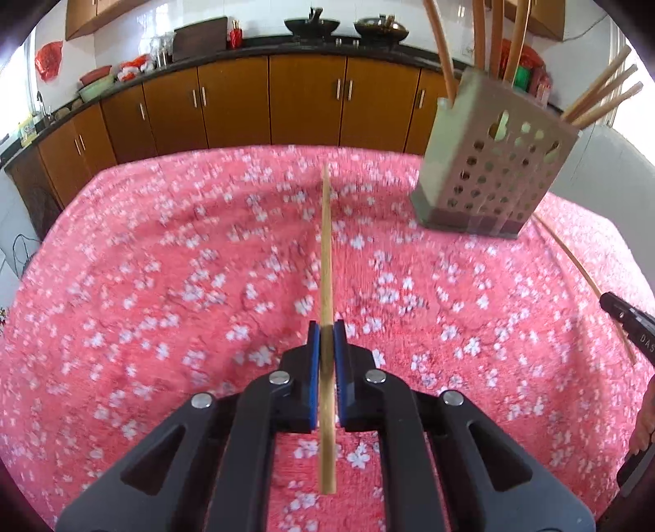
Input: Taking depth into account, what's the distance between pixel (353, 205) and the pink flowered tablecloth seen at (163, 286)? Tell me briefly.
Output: Just about 16.6 centimetres.
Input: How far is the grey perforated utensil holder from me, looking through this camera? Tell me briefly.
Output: 15.0 centimetres, roughly.
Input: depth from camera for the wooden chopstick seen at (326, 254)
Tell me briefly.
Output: 15.6 centimetres.
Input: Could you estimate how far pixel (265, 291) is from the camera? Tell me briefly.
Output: Pixel (265, 291) sits about 15.3 centimetres away.
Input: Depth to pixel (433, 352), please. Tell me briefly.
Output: Roughly 13.3 centimetres from the viewpoint.
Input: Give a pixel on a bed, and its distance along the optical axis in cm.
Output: I can't see the bed here.
